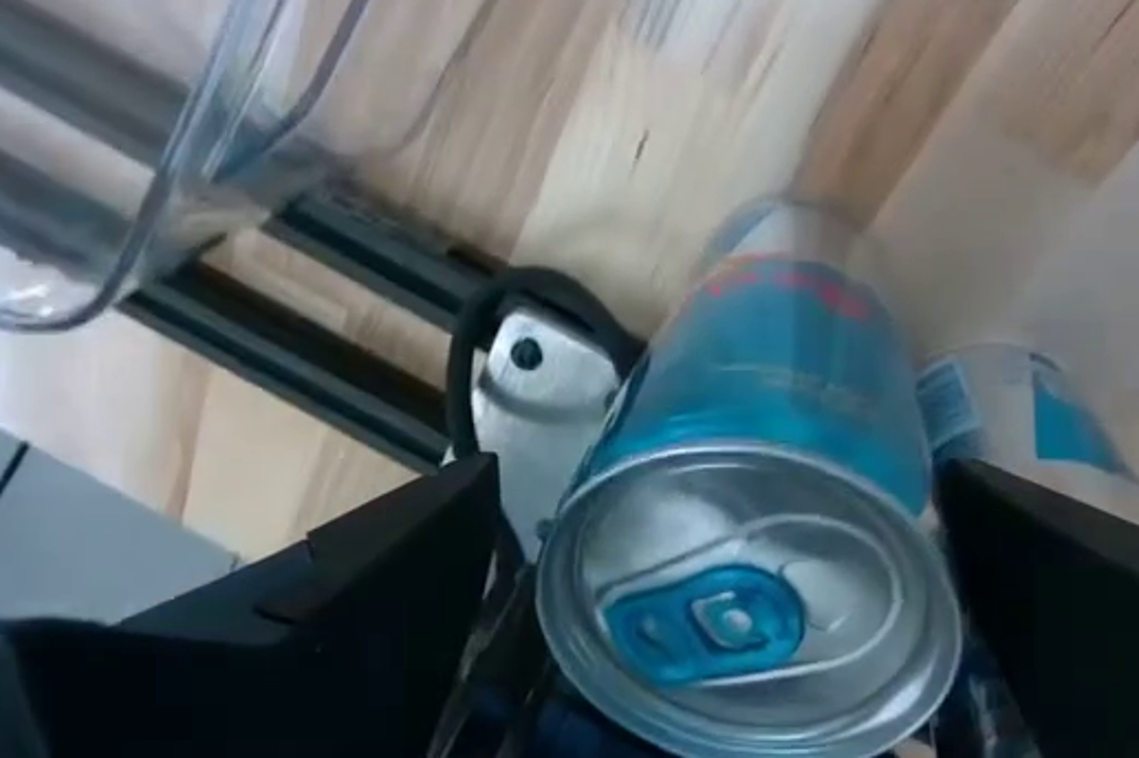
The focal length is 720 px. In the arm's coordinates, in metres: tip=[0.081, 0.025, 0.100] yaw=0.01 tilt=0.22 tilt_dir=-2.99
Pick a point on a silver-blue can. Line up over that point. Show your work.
Silver-blue can: at (750, 560)
Where the gripper would land: (773, 297)
Offset right in the picture ≈ 0.006 m (as if seen from straight overhead; perspective puts the point's pixel left of the landing spot)
Offset up in the picture ≈ 0.006 m (as if seen from straight overhead; perspective puts the point's pixel below the landing spot)
Picture right, in the arm's axes = (cos(yaw), sin(yaw)) = (cos(0.01), sin(0.01)) = (1.000, 0.010)
Picture up, in the arm's axes = (-sin(yaw), cos(yaw)) = (-0.010, 1.000)
Move = offset right * picture right + offset up * picture up = 0.006 * (1.000, 0.010) + 0.006 * (-0.010, 1.000) = (0.006, 0.006) m
New position = tip + move = (0.081, 0.025) + (0.006, 0.006) = (0.087, 0.031) m
Length of the move = sqrt(0.006^2 + 0.006^2) = 0.008 m
Lined up to begin with (within 0.02 m)? 0.008 < 0.02, so yes
